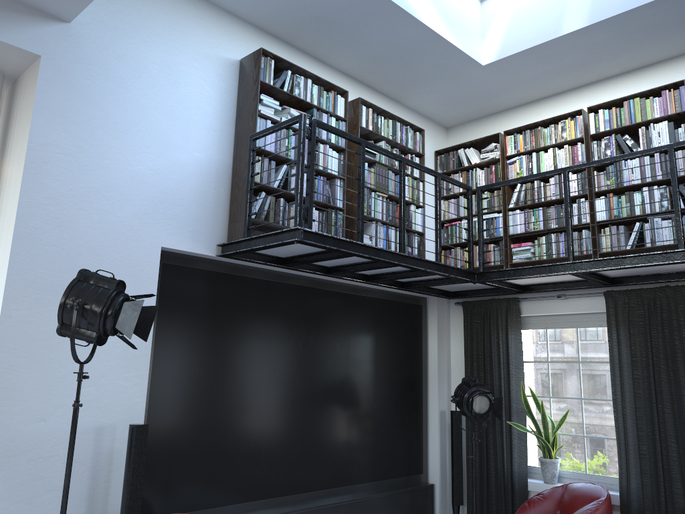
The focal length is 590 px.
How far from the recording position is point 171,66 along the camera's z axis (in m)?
4.55

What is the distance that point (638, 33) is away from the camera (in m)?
5.17

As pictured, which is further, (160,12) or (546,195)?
(546,195)

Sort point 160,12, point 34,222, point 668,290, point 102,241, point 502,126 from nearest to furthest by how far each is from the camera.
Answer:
point 34,222
point 102,241
point 160,12
point 668,290
point 502,126

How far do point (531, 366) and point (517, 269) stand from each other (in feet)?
4.69

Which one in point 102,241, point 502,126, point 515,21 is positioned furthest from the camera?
point 502,126

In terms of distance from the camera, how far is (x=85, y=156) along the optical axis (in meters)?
3.97

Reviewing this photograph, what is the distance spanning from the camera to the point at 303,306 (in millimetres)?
5327

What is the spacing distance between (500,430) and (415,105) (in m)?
3.57

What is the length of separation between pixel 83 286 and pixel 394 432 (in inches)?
150

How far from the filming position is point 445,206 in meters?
6.77

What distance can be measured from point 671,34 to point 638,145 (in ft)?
3.24

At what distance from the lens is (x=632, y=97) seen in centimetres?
551

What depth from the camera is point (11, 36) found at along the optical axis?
373 centimetres

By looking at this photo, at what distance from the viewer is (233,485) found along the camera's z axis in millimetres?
4550

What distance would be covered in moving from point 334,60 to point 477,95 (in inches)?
66.1

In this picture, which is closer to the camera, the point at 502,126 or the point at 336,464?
the point at 336,464

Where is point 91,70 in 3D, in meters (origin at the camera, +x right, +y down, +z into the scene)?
(-1.73, -1.12, 4.08)

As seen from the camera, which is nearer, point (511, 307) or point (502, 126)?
point (511, 307)

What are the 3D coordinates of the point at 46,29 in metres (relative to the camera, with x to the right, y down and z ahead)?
(-1.95, -1.34, 3.90)

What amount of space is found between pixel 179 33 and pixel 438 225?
105 inches

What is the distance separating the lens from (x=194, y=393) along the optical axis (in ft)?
14.5

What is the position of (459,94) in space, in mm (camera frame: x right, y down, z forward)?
(1259, -1493, 6392)
